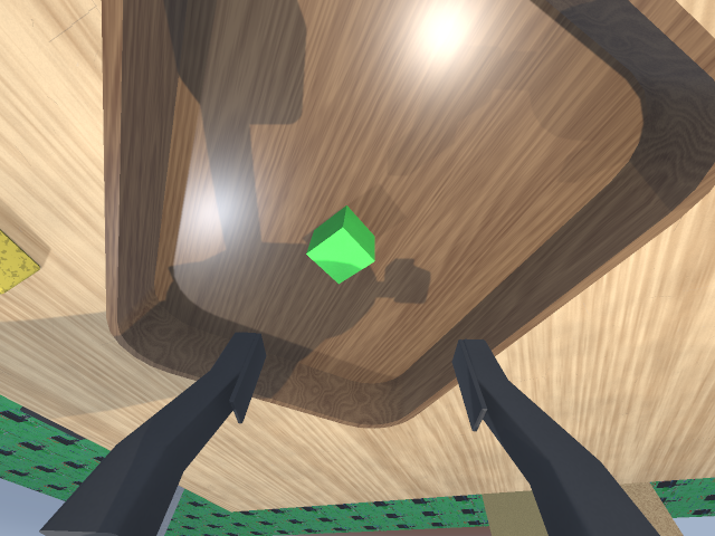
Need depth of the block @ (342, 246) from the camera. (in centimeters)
15.5
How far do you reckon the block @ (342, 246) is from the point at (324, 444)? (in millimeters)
317
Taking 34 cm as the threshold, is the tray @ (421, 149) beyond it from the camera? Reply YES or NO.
NO.
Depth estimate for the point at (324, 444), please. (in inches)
14.4
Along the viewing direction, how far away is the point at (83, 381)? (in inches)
11.9
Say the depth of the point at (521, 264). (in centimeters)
18.8
